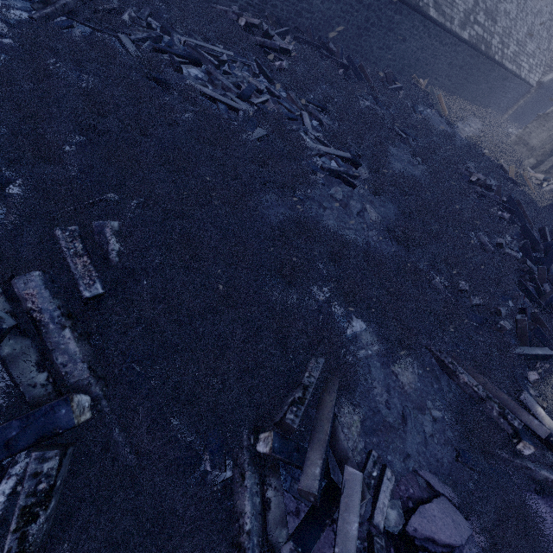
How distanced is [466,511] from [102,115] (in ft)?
24.5

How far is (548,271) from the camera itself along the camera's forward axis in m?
7.98

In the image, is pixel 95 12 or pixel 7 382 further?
pixel 95 12

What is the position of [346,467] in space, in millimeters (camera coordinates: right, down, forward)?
(718, 1951, 2818)

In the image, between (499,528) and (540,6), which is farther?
(540,6)

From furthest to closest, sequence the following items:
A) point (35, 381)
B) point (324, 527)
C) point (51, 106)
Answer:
point (51, 106)
point (324, 527)
point (35, 381)

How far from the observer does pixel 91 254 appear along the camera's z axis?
3.05 m

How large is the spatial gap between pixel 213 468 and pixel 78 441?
1.19 metres

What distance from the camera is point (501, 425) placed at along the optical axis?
409 centimetres

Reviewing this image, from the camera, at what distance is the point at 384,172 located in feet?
24.9

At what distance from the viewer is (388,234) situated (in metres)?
6.37

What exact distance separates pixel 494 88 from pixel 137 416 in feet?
94.1

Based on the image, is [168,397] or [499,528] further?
[499,528]

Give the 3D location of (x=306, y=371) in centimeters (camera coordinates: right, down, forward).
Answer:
(36, 115, 332)

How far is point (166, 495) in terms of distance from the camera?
2.30 m

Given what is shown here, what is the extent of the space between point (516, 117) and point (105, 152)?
109 feet

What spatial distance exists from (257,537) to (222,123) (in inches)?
244

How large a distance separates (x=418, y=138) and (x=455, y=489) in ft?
37.4

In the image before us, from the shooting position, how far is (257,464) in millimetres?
2656

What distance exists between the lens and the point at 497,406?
4145 mm

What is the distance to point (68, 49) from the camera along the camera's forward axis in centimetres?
498

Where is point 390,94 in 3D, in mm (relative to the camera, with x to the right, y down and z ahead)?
(4923, -7822, 11891)

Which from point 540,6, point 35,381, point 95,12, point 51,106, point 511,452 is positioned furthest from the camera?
point 540,6
